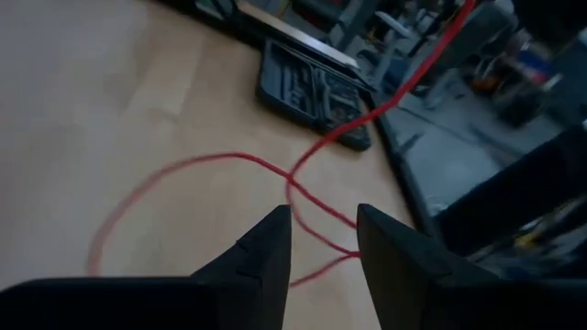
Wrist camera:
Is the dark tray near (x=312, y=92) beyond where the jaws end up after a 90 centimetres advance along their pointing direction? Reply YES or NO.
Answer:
NO
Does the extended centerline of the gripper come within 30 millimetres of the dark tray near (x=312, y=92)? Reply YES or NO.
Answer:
YES
